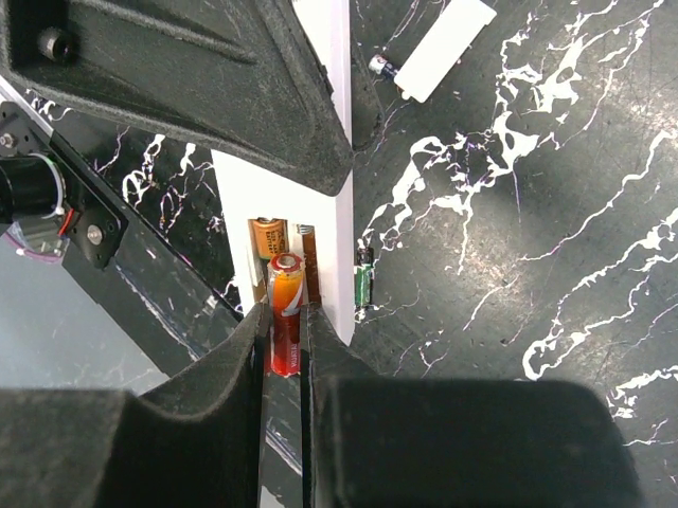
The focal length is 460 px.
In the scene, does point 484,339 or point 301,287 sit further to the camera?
point 484,339

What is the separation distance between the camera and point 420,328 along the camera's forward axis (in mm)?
330

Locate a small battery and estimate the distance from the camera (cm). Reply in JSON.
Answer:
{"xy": [379, 66], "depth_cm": 28.9}

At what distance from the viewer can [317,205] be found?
0.124 metres

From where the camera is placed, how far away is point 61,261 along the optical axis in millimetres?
486

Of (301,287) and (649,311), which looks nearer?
(301,287)

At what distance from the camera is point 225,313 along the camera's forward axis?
0.412 metres

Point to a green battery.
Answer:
(362, 284)

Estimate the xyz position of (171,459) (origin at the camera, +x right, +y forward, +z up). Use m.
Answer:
(-0.018, 0.049, -0.023)

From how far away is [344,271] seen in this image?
0.465 feet

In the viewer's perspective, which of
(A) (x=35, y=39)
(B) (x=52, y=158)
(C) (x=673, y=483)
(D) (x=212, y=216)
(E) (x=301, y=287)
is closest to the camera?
(A) (x=35, y=39)

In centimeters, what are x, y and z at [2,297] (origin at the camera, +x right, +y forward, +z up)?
(-43.2, 55.7, -5.6)

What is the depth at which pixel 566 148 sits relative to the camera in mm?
267

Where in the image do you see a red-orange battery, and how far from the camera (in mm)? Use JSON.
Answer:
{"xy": [287, 311], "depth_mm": 140}

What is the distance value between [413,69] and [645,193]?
146 millimetres

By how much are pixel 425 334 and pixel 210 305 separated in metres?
0.196

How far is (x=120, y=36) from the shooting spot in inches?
3.83

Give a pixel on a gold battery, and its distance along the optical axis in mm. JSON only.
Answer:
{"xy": [268, 236], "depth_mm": 134}

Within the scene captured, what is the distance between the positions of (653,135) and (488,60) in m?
0.095

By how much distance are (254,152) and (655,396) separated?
0.947ft

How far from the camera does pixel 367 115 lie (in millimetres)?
307
